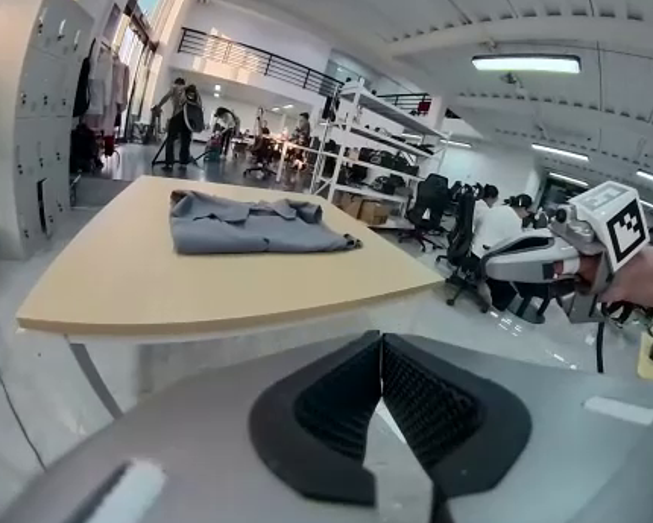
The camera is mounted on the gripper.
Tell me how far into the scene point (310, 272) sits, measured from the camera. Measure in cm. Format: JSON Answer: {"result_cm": 56.7}
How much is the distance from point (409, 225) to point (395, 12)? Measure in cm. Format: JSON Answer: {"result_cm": 312.1}
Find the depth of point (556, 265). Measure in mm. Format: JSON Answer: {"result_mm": 171}
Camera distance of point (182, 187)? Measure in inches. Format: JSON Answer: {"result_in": 37.9}
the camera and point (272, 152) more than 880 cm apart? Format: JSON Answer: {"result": false}
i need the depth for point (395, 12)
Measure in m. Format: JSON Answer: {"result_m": 1.644}
